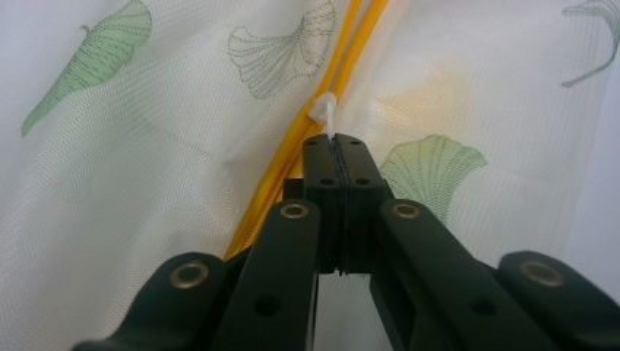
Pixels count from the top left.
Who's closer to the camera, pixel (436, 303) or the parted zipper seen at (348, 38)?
pixel (436, 303)
